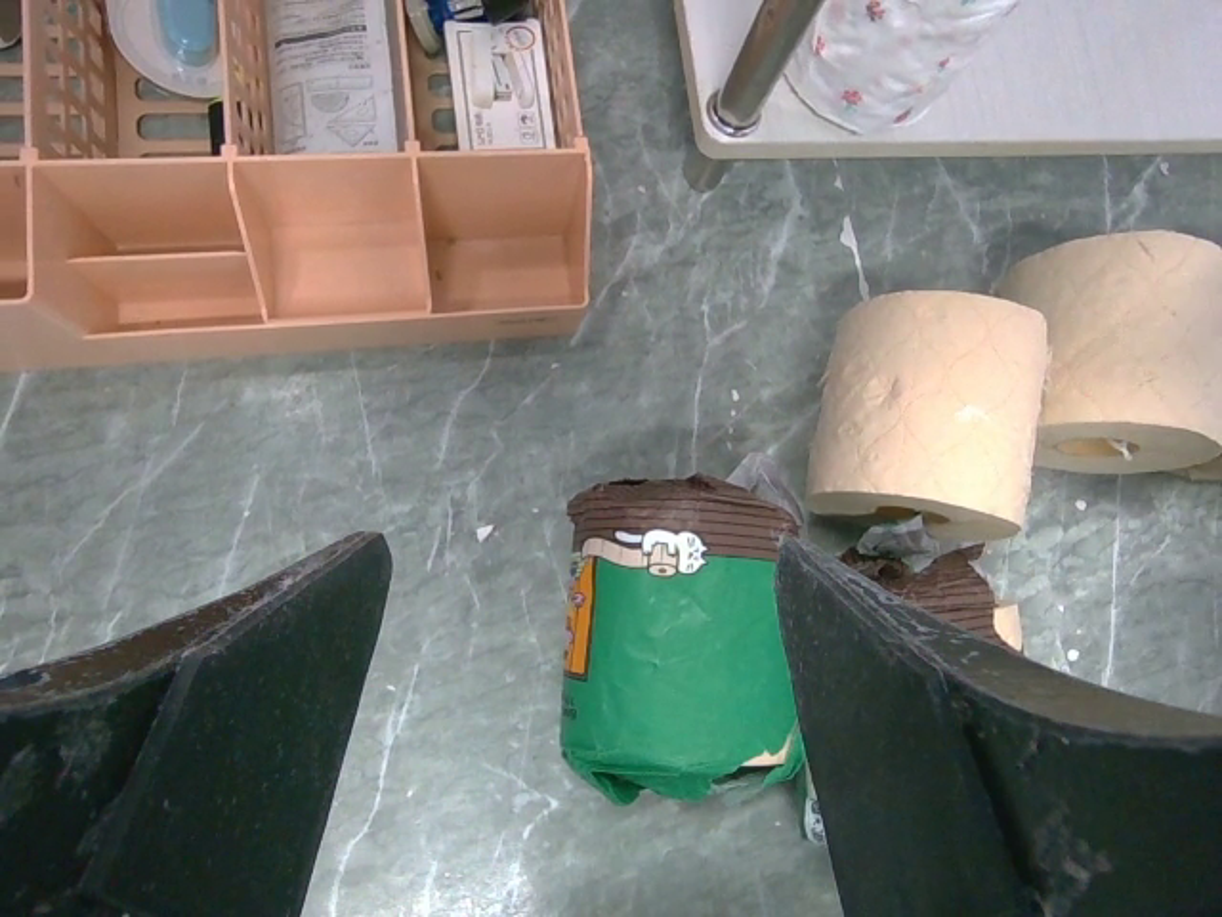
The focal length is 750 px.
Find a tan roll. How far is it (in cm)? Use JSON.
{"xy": [1131, 300], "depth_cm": 38.6}
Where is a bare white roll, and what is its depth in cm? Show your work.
Position in the image: (936, 373)
Edge pixels: (824, 394), (1035, 429)
Size in the image = √((1035 − 824)² + (429 − 394)²) = 214 px
Actual size ≈ 10.2 cm
Depth = focal length × actual size / size in the image = 750 × 10.2 / 214 = 35.7 cm
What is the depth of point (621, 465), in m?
0.430
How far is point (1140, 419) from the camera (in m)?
0.372
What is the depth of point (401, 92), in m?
0.385
